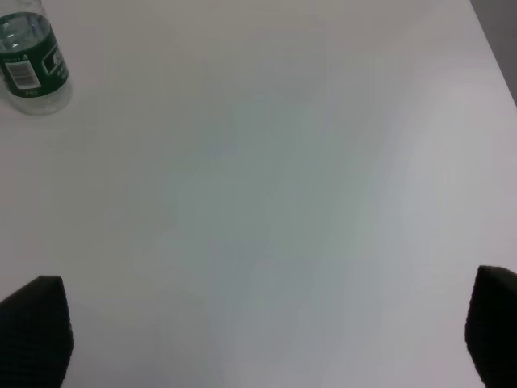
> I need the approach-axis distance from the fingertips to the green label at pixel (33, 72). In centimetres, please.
~29.4 cm
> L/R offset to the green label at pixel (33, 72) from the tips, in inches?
left: 6.6 in
